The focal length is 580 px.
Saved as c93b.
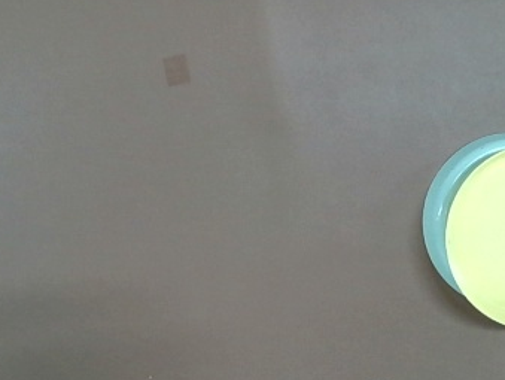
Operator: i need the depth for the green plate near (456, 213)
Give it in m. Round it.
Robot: around 0.56 m
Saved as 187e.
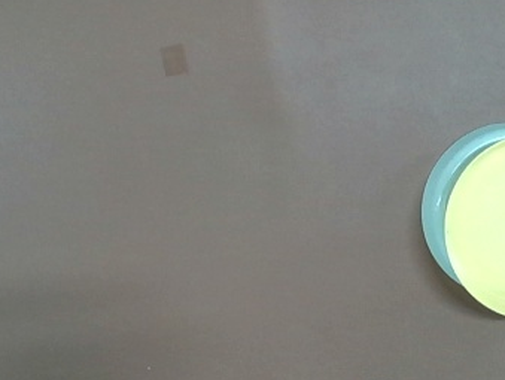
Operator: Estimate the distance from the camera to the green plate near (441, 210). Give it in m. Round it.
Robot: around 0.57 m
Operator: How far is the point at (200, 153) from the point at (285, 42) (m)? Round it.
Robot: around 0.14 m
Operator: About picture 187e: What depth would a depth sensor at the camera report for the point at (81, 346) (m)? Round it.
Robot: around 0.59 m
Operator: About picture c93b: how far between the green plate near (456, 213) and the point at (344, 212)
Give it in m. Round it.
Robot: around 0.11 m
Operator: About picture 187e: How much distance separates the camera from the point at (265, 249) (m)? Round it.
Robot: around 0.60 m
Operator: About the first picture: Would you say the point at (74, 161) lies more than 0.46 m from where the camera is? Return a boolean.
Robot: true
